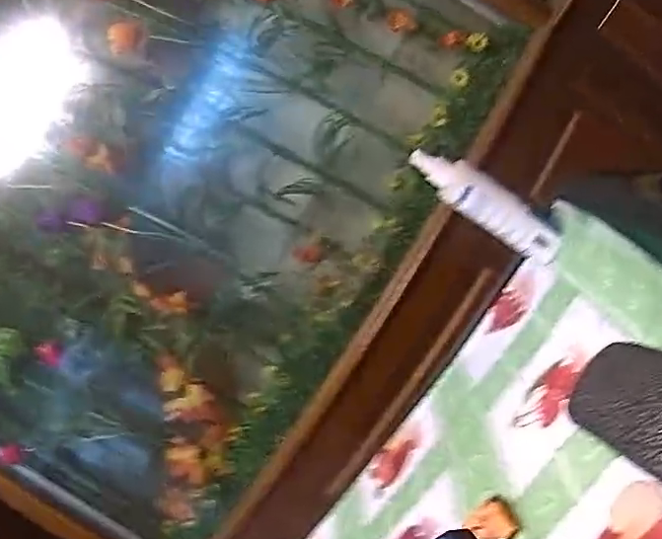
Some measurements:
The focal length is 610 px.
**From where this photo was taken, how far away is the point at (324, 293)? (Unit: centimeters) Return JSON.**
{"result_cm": 148.1}

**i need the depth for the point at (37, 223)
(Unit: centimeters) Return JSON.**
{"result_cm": 143.0}

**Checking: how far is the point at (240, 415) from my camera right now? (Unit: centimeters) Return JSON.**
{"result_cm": 152.3}

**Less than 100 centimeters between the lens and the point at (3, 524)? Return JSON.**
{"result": false}

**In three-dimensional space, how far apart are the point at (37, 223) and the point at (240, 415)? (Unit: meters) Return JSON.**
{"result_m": 0.727}

